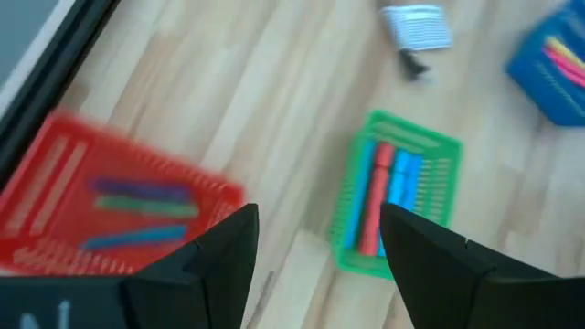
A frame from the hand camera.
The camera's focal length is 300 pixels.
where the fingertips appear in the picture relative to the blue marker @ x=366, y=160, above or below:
below
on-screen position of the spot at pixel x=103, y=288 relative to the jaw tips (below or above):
below
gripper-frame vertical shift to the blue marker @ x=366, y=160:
47 mm down
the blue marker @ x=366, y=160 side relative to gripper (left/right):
right
